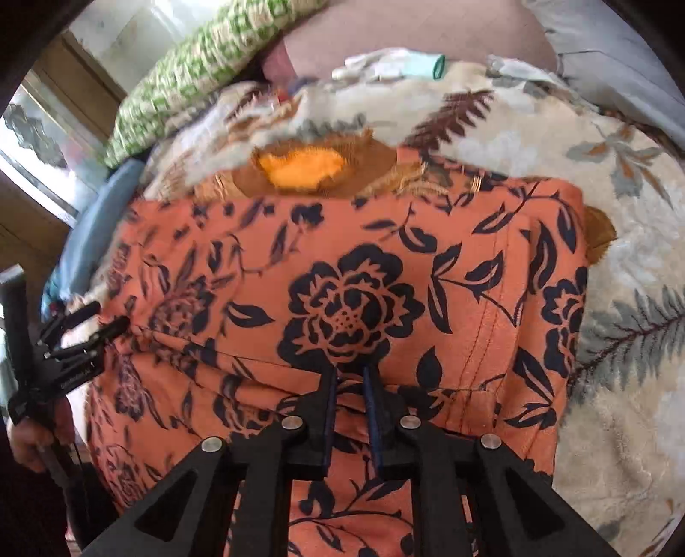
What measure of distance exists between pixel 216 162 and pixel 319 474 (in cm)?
39.3

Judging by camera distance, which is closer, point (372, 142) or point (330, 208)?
point (330, 208)

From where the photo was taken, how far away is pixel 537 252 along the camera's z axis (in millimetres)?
117

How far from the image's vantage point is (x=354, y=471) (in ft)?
0.38

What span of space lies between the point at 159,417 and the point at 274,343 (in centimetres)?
14.1

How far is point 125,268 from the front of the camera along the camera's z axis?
21.8 centimetres

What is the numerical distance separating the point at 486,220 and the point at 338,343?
0.360ft

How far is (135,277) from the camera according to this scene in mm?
208

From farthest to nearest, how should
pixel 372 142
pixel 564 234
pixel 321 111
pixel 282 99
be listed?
pixel 282 99 > pixel 321 111 > pixel 372 142 > pixel 564 234

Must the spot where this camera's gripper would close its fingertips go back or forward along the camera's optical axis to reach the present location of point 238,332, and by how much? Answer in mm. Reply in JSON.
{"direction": "forward", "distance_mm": 21}

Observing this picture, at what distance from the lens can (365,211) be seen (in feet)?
0.52

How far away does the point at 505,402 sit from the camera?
10.2cm

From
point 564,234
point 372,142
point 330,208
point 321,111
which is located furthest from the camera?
point 321,111

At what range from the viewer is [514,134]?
0.18 metres

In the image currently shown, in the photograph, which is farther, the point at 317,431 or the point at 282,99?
the point at 282,99

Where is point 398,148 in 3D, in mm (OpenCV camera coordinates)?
(43, -129, 191)

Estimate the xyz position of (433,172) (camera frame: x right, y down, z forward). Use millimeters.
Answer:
(66, -100, 178)

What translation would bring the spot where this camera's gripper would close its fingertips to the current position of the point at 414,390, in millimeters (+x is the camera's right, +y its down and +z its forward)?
(31, 5, -13)

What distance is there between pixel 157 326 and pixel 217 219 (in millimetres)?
106

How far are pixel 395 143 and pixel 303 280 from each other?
0.533ft

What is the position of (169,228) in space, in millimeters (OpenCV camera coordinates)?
(-188, -78, 224)

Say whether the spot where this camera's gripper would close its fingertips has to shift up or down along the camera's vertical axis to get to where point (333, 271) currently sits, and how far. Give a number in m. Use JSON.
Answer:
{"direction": "up", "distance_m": 0.054}

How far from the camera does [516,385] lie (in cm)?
10.3

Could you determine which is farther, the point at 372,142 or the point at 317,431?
the point at 372,142

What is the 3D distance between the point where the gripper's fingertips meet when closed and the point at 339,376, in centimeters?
0.5

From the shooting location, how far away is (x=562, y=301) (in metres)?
0.10

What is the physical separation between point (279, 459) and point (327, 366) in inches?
2.83
